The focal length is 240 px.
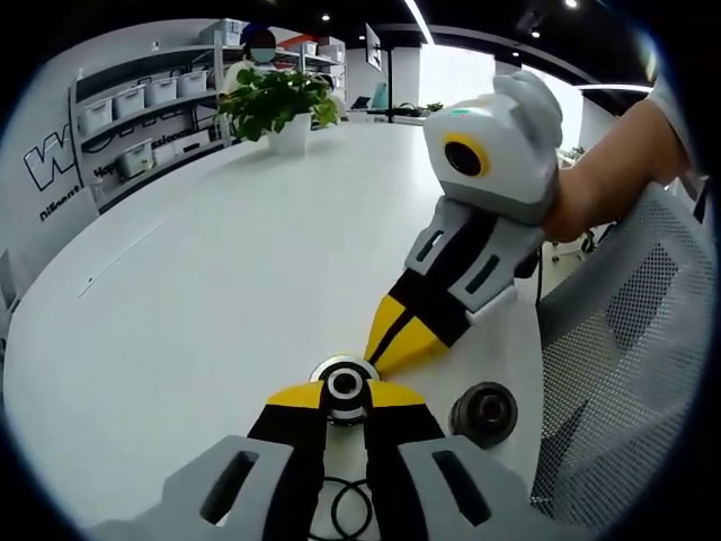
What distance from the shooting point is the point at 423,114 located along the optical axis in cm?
299.2

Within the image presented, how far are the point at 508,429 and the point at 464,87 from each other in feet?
17.949

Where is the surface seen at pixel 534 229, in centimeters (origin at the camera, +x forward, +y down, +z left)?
(10.3, -2.5, -9.8)

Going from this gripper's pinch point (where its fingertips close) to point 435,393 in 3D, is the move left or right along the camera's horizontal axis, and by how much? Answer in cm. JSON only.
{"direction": "right", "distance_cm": 4.8}

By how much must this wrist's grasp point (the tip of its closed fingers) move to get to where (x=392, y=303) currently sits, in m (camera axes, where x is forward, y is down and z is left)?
(0.031, -0.040, -0.019)

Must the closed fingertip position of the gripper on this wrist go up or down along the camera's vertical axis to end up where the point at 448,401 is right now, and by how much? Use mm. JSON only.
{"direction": "down", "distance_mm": 24}

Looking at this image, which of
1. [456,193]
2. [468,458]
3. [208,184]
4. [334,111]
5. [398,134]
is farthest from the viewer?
[398,134]

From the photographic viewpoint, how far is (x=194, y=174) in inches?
23.99

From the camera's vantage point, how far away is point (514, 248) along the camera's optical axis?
4.28 inches

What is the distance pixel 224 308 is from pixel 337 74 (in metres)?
4.724

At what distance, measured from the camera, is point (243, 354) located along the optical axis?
15.8 cm

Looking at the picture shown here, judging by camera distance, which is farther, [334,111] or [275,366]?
[334,111]

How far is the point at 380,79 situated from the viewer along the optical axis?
362.0cm

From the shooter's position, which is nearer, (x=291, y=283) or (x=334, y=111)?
(x=291, y=283)

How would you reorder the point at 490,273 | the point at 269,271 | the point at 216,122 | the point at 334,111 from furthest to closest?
the point at 216,122 > the point at 334,111 > the point at 269,271 > the point at 490,273

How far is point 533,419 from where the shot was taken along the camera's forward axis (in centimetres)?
10.9

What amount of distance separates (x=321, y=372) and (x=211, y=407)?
86 millimetres

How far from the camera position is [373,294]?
20.5cm

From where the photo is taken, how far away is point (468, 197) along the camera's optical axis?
0.437 ft

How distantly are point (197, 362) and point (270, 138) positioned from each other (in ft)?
2.288

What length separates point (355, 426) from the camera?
0.123m

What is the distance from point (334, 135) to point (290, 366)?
1.003 m

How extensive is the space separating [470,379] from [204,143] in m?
2.725

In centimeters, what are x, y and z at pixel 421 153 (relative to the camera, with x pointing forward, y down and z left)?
(63.4, -36.2, -19.5)

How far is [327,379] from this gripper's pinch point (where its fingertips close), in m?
0.026

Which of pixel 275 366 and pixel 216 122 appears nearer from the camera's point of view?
pixel 275 366

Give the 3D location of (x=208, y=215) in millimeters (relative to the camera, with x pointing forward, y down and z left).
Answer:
(341, -99, 251)
